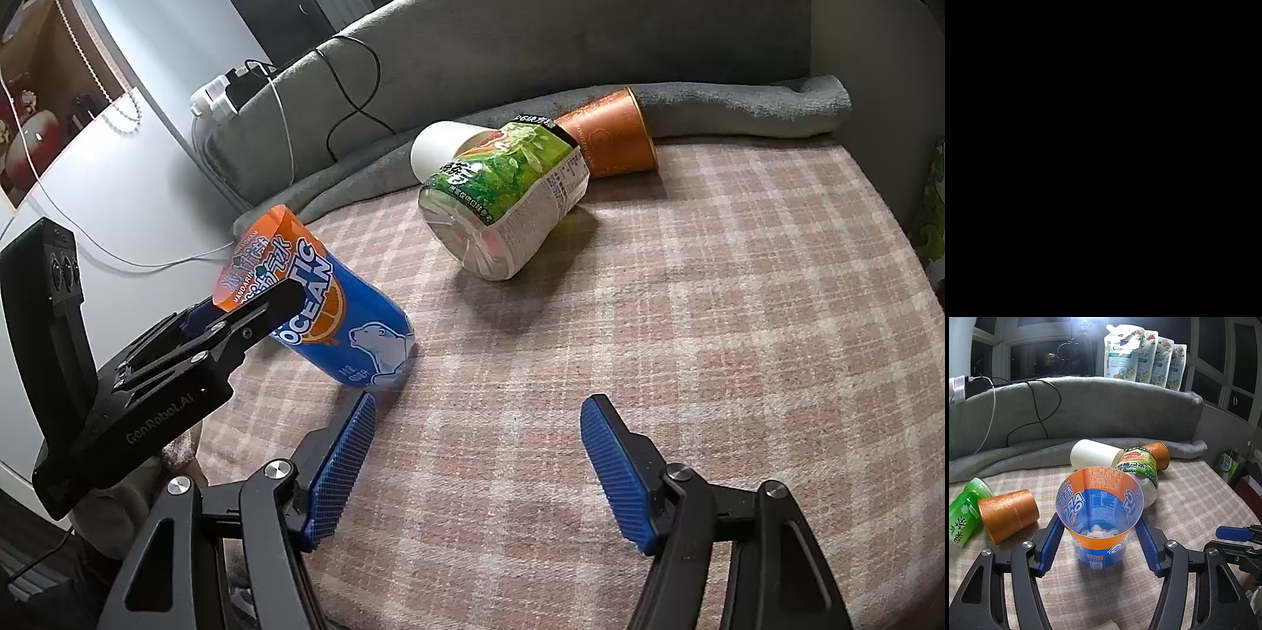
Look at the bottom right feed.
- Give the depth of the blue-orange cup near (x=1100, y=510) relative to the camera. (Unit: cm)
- About 14.4 centimeters from the camera.
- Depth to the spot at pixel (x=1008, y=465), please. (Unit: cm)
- Depth: 28.7 centimeters.
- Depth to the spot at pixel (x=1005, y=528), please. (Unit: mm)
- Somewhere near 150 millimeters.
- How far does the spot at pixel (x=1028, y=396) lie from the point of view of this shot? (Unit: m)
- Roughly 0.256 meters.
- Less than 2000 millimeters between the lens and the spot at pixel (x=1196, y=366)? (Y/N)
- Y
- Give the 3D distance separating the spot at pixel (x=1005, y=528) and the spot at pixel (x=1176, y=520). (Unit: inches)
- roughly 10.6 inches
